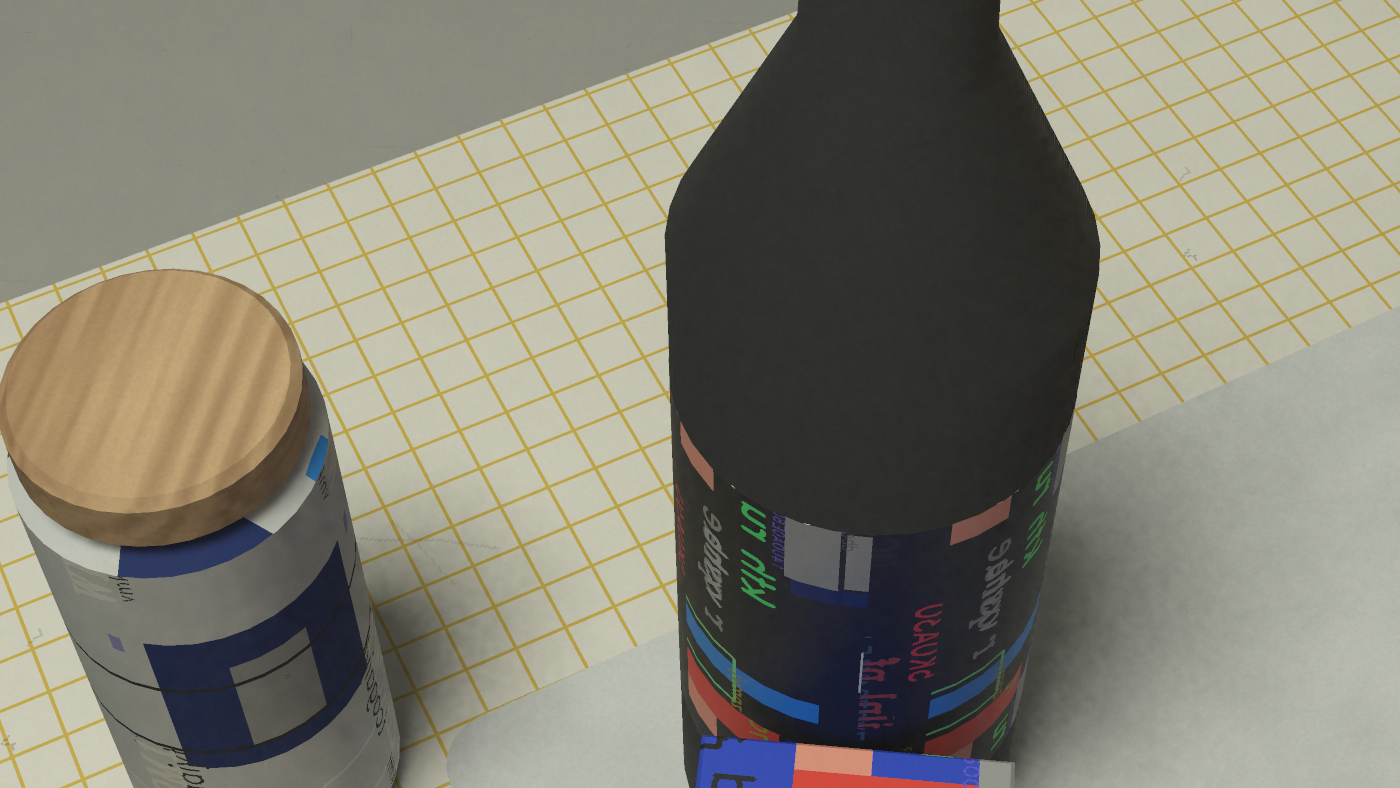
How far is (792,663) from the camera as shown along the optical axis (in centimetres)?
48.7

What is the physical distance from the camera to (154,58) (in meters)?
1.995

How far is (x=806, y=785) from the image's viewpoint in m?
0.501

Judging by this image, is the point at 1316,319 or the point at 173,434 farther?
the point at 1316,319

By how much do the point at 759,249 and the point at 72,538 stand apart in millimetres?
146

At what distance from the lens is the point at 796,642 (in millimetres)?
480

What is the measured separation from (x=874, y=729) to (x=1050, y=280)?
0.124 m

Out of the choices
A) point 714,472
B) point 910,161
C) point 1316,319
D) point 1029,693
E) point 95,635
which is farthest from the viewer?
point 1316,319

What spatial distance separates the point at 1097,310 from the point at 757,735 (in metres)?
0.197

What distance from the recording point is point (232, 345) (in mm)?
469

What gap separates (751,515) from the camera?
1.489 ft

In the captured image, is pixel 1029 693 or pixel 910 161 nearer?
pixel 910 161

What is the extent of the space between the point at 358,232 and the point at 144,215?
126.2 cm

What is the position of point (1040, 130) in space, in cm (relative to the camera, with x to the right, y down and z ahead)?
(5.6, -4.3, 41.1)

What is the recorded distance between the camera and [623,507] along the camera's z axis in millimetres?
629

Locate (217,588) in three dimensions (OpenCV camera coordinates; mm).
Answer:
(-90, 36, 470)

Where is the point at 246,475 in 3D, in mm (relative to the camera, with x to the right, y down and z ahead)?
(-82, 15, 454)

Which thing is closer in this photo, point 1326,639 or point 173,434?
point 173,434

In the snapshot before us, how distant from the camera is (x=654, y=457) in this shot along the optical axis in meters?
0.638

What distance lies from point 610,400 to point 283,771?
0.513 feet

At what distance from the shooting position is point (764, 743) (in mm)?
507

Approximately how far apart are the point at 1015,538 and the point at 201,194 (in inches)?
59.88

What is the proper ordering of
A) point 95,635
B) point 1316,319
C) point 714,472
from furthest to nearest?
point 1316,319 → point 95,635 → point 714,472
